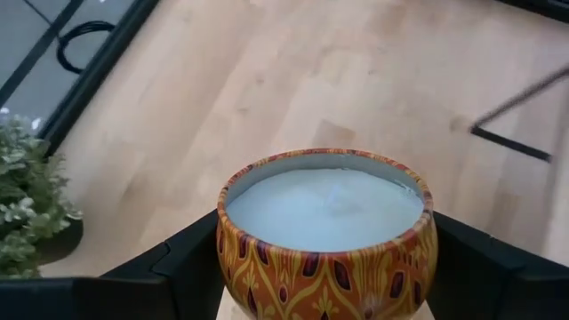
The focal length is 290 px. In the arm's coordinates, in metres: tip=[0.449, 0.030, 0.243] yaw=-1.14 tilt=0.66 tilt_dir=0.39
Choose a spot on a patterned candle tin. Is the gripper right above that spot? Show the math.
Patterned candle tin: pixel (326, 233)
Spot straight below the gripper: (313, 213)
Gap right in the picture ≈ 0.000 m
Gap up in the picture ≈ -0.010 m
Picture right, in the arm's axes = (cos(yaw), sin(yaw)) = (cos(-1.14), sin(-1.14)) = (0.418, -0.909)
Picture up, in the arm's axes = (-sin(yaw), cos(yaw)) = (0.909, 0.418)
Move = gap right · picture right + gap up · picture up = 0.000 · (0.418, -0.909) + (-0.010) · (0.909, 0.418) = (-0.009, -0.004) m
Target = tip + move = (0.449, 0.030) + (-0.009, -0.004) = (0.440, 0.026) m
Length of the move = √((-0.009)² + (-0.004)²) = 0.010 m
Lined up (within 0.02 m)? 0.010 < 0.02, so yes
